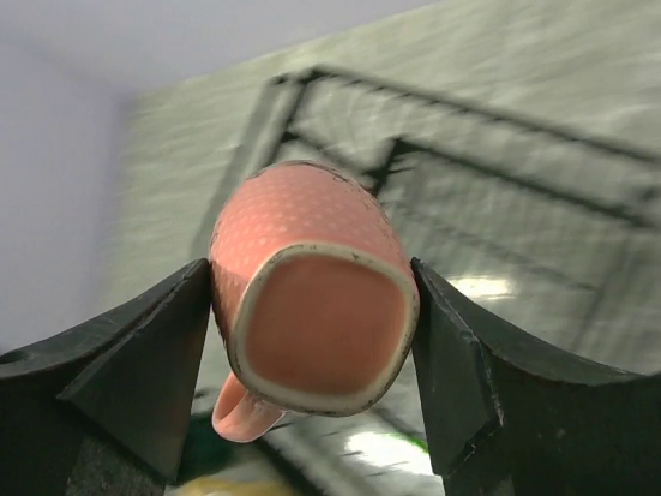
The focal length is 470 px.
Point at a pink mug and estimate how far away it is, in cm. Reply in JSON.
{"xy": [317, 299], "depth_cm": 11.5}
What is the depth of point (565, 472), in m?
0.056
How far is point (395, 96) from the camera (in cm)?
63.4
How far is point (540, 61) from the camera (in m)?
0.536
